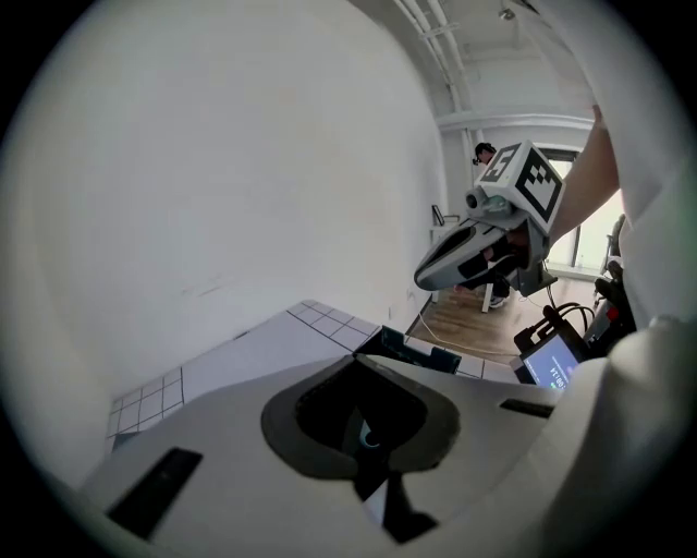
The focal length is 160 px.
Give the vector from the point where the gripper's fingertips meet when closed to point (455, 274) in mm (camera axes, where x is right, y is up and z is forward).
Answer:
(101, 57, 43)

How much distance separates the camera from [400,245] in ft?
2.910

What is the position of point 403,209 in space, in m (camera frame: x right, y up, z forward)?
(0.304, 0.387, 0.880)

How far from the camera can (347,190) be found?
21.39 inches

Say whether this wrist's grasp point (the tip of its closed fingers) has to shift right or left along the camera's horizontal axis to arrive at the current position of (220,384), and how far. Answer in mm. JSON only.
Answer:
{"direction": "left", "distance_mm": 234}

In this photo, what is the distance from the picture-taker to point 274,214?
374 millimetres

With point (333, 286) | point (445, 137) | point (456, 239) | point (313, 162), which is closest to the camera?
point (456, 239)

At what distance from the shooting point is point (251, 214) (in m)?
0.331

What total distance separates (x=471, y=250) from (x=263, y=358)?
363mm

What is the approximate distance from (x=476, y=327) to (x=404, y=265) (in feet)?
2.809

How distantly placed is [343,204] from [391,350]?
47.7 cm

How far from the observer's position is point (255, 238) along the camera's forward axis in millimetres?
348

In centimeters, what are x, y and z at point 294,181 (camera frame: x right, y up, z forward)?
(-15.1, 25.9, 39.5)

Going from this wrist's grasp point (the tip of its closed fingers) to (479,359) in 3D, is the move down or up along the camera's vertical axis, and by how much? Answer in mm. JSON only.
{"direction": "down", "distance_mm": 80}

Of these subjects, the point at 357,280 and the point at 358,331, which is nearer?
the point at 358,331

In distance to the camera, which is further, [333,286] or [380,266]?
[380,266]

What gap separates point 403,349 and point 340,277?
368 mm

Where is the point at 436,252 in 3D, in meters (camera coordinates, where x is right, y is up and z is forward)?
(0.105, 0.030, 0.187)

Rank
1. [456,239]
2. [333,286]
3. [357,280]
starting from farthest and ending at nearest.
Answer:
[357,280] → [333,286] → [456,239]

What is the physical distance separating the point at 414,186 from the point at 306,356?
114.0 cm

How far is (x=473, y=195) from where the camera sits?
0.153 meters

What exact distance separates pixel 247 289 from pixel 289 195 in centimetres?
26.1

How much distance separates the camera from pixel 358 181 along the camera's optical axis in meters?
0.578

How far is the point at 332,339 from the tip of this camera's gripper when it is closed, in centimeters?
21.7

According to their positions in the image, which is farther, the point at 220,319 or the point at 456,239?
the point at 220,319

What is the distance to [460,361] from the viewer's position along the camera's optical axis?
0.578ft

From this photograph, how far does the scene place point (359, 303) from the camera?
67.2cm
